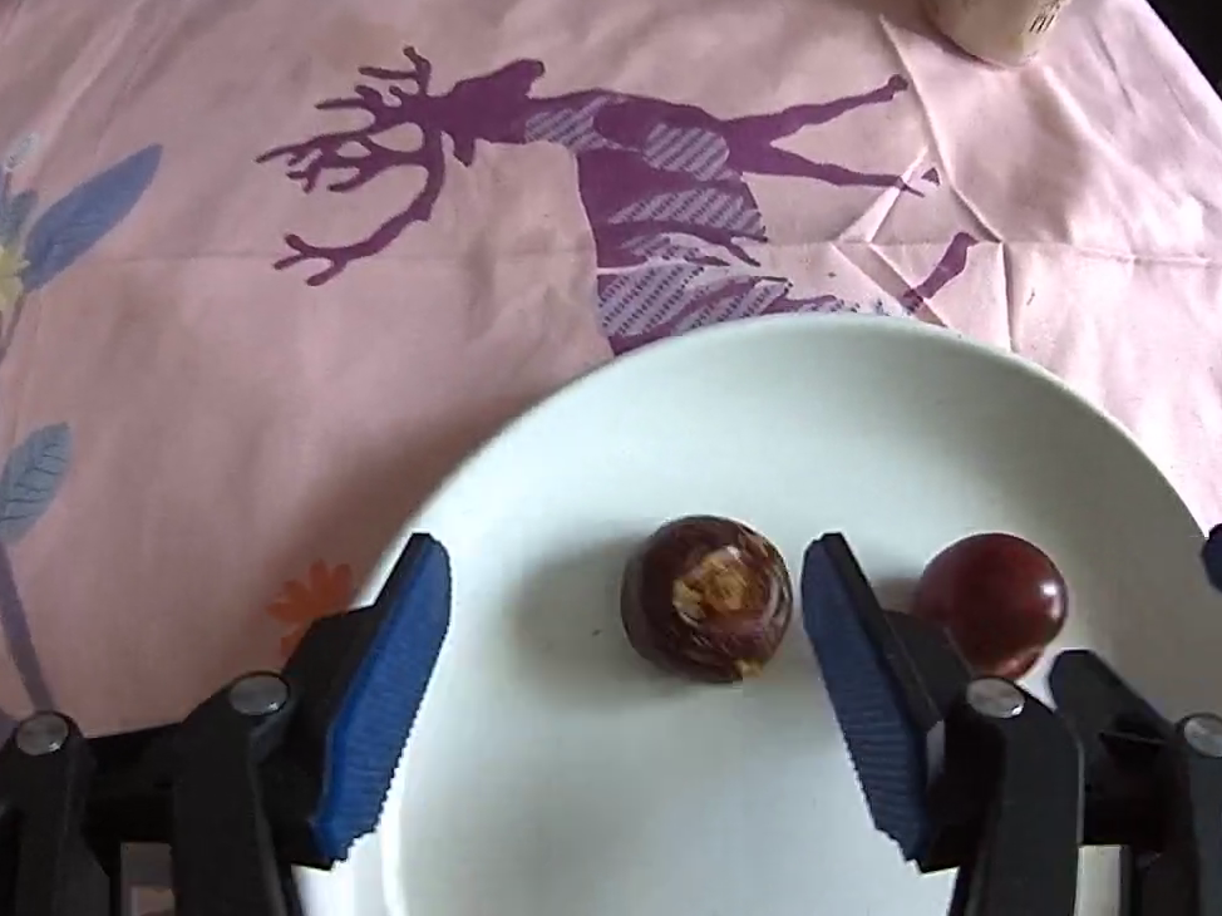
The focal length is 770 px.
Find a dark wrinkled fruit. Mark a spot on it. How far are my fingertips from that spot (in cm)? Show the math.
Where the fingertips would meet: at (621, 550), depth ≈ 13.1 cm
Dark wrinkled fruit: at (701, 586), depth ≈ 16.4 cm
Forward = object depth − fingertip depth = 16.4 − 13.1 = 3.3 cm
Right of the fingertips ≈ 1.8 cm
Down from the fingertips ≈ 1.8 cm
Total distance = √(forward² + right² + down²) = √(3.3² + 1.8² + 1.8²) = 4.2 cm
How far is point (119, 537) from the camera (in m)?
0.17
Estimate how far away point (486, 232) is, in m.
0.23
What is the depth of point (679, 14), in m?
0.30
